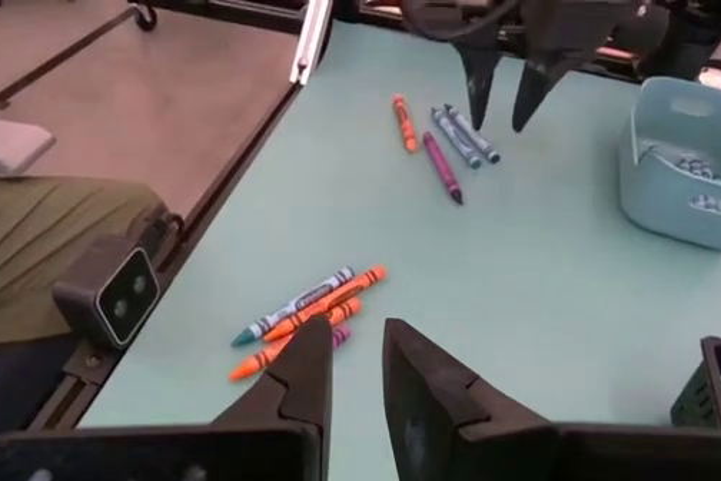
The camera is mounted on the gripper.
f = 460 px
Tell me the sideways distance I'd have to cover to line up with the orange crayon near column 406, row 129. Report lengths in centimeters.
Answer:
right by 7.0 cm
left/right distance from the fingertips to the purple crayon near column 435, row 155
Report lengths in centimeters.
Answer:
right by 9.0 cm
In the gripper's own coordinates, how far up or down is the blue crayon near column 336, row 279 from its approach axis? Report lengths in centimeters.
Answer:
down by 6.1 cm
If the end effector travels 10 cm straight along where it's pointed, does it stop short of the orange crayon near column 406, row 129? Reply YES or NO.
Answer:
YES
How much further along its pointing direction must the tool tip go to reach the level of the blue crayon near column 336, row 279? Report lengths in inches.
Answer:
7.0 in
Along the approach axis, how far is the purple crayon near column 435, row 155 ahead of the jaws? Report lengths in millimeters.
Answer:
304 mm
